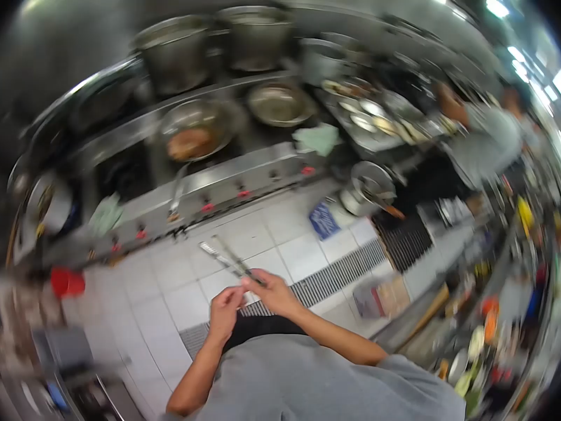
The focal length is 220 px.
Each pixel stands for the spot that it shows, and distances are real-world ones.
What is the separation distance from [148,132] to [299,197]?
1.088 m

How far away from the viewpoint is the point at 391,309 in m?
1.145

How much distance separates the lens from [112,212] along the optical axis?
2.282ft

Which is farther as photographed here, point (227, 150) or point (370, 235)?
point (370, 235)

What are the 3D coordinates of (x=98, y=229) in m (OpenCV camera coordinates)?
(-0.766, 0.069, 0.665)

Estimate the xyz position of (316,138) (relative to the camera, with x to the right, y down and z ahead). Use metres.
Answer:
(0.170, -0.334, 0.958)

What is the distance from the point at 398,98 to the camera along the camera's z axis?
1.132m

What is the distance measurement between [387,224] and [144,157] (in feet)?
6.105

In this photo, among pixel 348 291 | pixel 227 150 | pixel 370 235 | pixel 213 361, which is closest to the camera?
pixel 213 361

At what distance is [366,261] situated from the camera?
1.609 m

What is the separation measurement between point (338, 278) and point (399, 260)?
0.653 meters

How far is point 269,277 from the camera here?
0.450 meters

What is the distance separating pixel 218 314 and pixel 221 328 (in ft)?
0.108

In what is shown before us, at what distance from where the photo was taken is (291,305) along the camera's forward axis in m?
0.398

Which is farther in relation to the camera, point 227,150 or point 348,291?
point 348,291

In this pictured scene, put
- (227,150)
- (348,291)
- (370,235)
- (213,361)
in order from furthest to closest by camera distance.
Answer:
1. (370,235)
2. (348,291)
3. (227,150)
4. (213,361)

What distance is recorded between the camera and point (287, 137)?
3.011 ft

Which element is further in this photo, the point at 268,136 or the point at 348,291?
the point at 348,291

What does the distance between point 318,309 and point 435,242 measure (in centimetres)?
134.6

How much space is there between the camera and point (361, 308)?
4.528 feet

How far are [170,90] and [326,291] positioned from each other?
1560 millimetres

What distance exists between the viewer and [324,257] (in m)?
1.548

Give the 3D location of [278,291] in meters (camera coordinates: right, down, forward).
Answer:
(-0.004, 0.163, 0.413)
